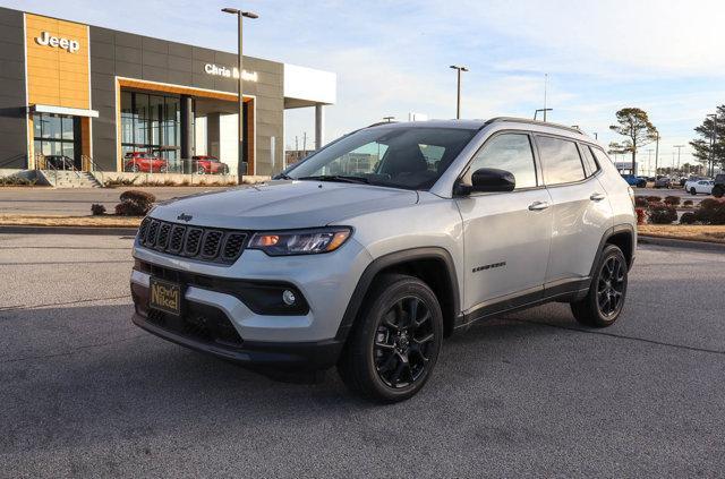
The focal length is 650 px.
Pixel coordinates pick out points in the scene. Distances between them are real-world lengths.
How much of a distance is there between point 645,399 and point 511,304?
1.07 meters

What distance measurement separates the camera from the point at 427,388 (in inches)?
165

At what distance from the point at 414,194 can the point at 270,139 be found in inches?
1911

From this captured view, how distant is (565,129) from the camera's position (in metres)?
5.64

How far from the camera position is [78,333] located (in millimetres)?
5305

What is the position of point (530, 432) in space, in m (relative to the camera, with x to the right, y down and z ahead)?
(0.92, 1.05, 3.53)

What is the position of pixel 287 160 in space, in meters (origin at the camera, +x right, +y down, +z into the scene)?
(-7.85, -8.27, 67.69)

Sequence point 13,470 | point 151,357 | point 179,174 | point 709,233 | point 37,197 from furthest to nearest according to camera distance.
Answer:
point 179,174
point 37,197
point 709,233
point 151,357
point 13,470

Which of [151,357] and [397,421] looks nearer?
[397,421]

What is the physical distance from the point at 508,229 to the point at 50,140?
41680 millimetres

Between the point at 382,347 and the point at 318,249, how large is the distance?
0.75m

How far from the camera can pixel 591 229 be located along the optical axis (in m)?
5.45

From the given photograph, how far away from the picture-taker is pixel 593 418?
12.3ft

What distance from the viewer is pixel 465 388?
419cm

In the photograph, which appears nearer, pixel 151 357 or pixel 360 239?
pixel 360 239

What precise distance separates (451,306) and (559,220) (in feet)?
4.69

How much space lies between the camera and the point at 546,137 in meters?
5.29

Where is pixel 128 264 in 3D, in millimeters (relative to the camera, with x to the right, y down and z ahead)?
(-3240, 345, 8992)

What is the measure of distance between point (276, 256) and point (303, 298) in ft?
0.85

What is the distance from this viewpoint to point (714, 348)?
17.3 ft

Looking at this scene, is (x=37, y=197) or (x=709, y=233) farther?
(x=37, y=197)

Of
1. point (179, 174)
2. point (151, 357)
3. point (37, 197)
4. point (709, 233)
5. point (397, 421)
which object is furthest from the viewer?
point (179, 174)

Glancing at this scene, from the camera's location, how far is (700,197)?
146 feet
